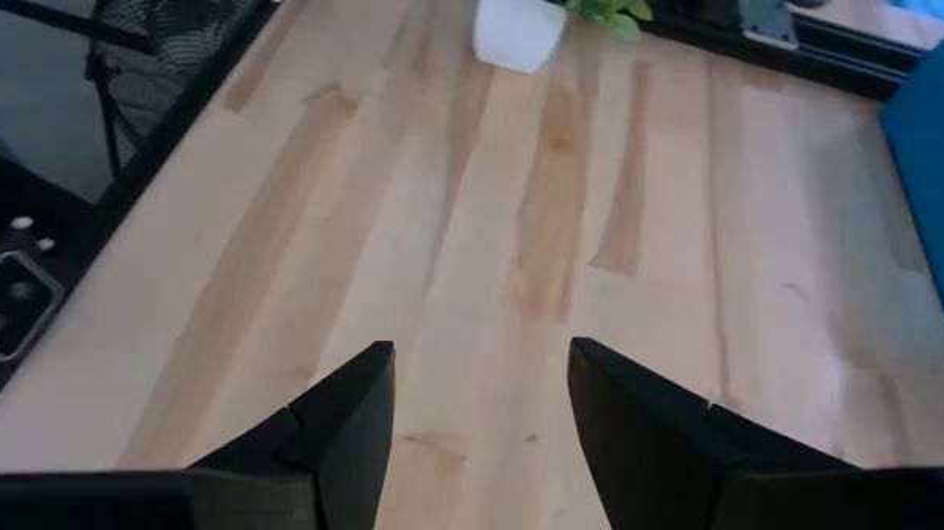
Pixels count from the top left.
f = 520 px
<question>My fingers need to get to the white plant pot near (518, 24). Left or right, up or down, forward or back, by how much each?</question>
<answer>right by 4.4 cm; up by 10.2 cm; forward by 33.2 cm</answer>
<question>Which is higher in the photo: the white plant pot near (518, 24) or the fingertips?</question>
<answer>the white plant pot near (518, 24)</answer>
